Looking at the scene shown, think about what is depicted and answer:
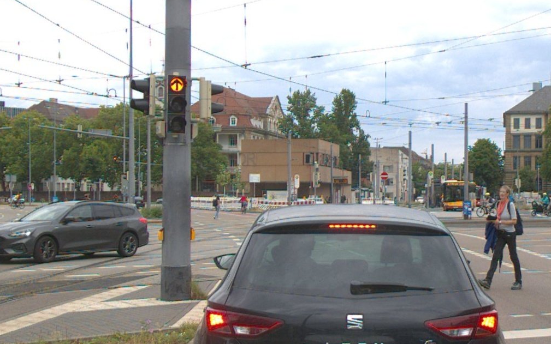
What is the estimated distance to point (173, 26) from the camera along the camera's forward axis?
518 inches

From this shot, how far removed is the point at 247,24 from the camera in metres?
28.6

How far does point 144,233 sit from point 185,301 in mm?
12049

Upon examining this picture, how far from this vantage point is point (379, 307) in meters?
4.18

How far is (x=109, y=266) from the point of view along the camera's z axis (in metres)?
20.5

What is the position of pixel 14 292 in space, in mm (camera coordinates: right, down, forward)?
(-4388, 1946, 15306)

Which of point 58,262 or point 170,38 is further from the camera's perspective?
point 58,262

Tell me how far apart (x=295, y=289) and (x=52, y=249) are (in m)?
18.8

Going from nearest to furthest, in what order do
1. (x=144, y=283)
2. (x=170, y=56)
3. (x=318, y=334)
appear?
(x=318, y=334)
(x=170, y=56)
(x=144, y=283)

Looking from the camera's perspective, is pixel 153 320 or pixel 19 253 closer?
pixel 153 320

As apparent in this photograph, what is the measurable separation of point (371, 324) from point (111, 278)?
13997mm

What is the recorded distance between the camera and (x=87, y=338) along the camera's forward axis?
8.99 m

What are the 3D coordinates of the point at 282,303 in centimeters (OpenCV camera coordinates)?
(3, 62, 435)

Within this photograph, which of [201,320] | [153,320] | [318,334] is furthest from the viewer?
[153,320]

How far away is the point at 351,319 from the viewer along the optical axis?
4.24m

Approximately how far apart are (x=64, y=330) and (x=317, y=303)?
6.55 metres

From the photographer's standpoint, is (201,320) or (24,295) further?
(24,295)

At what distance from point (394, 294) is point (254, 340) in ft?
2.35

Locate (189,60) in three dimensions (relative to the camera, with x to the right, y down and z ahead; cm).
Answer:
(-126, -156, 1323)

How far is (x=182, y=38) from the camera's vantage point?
1320 centimetres

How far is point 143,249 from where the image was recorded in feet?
81.3

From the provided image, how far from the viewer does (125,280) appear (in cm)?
1684

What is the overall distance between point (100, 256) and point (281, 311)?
68.2ft
